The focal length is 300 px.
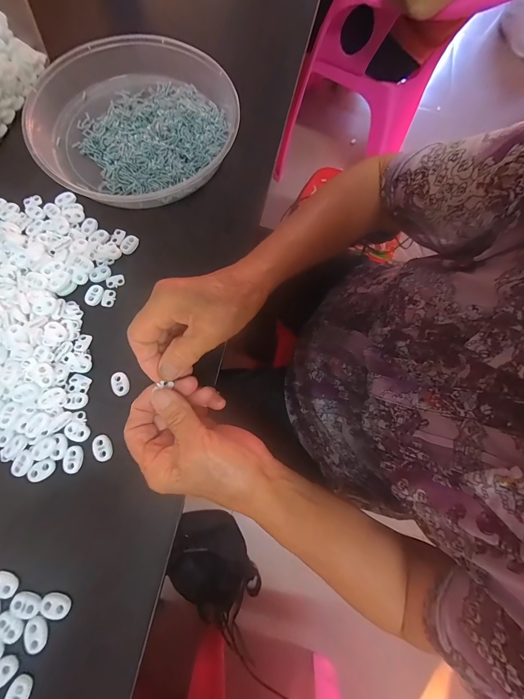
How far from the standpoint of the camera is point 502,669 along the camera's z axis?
0.678 ft

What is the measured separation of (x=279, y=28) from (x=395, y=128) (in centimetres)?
69.9

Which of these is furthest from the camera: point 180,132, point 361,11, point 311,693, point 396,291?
point 311,693

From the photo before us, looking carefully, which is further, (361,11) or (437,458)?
(361,11)

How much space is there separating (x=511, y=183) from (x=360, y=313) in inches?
7.16

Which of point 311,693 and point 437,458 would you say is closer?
point 437,458

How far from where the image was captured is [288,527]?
0.235m

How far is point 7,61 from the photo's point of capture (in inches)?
12.53

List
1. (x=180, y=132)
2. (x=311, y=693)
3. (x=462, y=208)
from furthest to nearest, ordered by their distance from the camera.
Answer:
(x=311, y=693) → (x=180, y=132) → (x=462, y=208)

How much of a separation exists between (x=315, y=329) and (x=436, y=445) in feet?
0.658

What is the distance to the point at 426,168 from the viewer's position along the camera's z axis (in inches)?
9.63

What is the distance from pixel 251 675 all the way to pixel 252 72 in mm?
1472

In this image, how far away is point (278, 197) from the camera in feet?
3.667

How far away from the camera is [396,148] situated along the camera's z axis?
3.808 feet

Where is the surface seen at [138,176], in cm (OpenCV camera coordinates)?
(-14.3, -20.1, 32.4)

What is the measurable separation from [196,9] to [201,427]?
86.5 cm

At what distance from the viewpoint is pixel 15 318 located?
0.268 metres

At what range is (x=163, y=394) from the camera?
9.07 inches

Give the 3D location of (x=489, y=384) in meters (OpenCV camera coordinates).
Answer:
(0.149, 0.022, 0.204)

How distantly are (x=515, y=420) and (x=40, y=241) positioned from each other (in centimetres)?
42.6

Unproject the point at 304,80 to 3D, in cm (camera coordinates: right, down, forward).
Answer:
(13.6, -87.2, 90.4)

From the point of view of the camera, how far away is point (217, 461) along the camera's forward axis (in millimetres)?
211

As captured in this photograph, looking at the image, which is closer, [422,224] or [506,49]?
[422,224]
